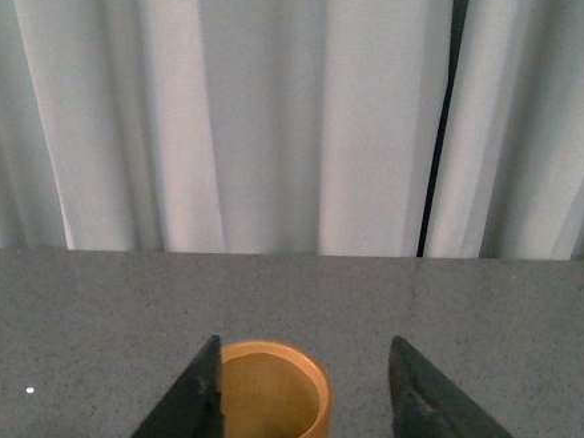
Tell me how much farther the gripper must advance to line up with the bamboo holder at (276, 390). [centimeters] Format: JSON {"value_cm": 15.7}
